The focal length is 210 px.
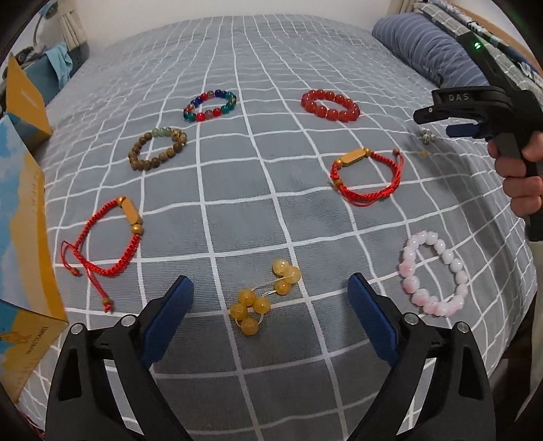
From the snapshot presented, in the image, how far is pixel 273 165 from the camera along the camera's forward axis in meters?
0.157

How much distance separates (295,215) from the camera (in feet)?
0.451

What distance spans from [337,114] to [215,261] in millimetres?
193

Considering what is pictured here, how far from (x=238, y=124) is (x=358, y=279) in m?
0.170

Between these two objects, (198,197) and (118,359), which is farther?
(198,197)

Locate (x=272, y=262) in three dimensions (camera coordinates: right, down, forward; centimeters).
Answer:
(0.1, 2.3, 12.3)

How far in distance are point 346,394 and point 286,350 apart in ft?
0.153

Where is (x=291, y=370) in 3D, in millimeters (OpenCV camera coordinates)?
(12, 79, 91)

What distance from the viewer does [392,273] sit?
0.398ft

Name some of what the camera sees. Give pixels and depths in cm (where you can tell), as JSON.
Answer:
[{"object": "pearls", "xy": [427, 135], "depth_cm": 20.8}, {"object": "grey checked bedspread", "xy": [237, 211], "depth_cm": 13.6}, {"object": "brown bead bracelet", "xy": [157, 149]}, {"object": "multicolour bead bracelet", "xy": [210, 106]}, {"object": "red bead bracelet", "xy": [329, 105]}, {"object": "pink bead bracelet", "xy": [433, 273]}]

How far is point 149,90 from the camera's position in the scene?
0.253 metres

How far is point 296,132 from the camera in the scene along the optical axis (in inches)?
7.13

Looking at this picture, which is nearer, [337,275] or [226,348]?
[226,348]

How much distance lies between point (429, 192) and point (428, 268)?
0.081 m

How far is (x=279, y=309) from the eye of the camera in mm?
110

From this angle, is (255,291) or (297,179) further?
(297,179)

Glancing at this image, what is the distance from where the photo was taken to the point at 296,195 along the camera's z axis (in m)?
0.144

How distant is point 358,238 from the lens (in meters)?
0.133
